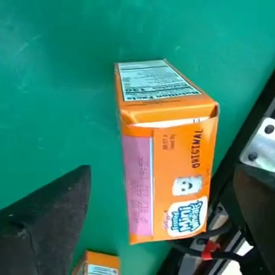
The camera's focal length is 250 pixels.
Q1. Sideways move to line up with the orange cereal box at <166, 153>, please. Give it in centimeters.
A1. 0.2 cm to the left

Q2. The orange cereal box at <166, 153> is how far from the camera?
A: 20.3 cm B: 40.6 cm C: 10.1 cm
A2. C

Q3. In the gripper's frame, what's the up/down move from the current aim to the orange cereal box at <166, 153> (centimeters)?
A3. 1.3 cm up

